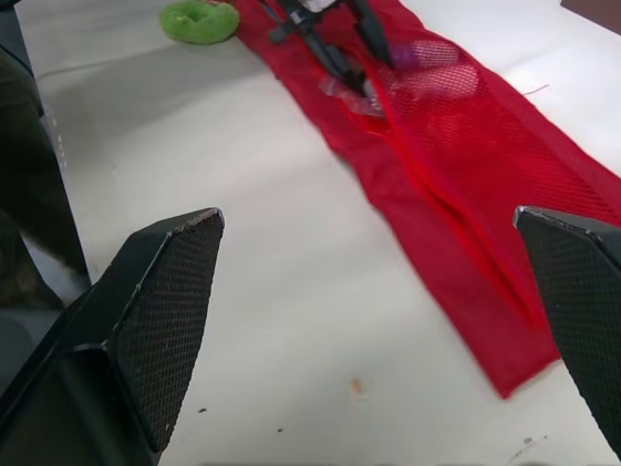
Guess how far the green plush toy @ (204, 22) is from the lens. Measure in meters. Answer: 0.390
